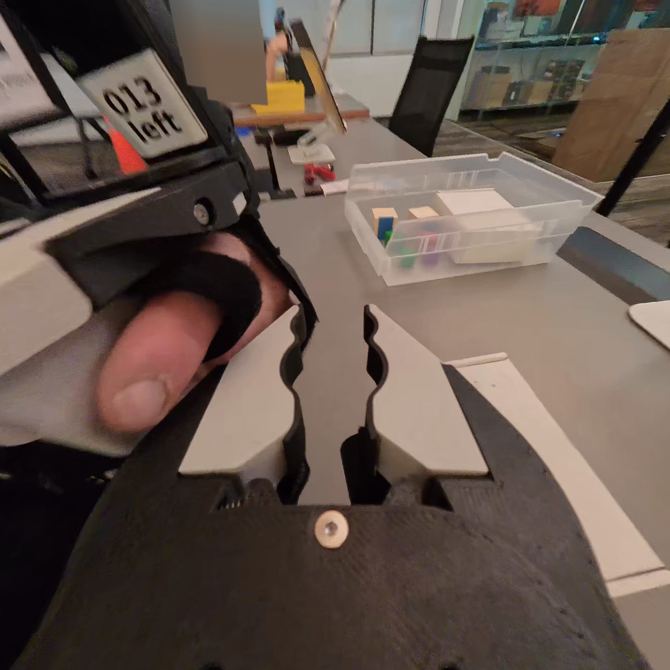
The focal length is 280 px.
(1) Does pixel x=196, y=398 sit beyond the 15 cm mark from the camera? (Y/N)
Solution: N
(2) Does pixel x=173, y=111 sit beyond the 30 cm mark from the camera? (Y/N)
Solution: N
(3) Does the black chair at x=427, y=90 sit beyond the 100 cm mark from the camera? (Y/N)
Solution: Y
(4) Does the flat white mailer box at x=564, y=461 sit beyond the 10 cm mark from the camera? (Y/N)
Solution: Y
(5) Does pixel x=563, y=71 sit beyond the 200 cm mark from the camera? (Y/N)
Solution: Y
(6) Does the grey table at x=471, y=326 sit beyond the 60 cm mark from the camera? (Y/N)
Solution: N
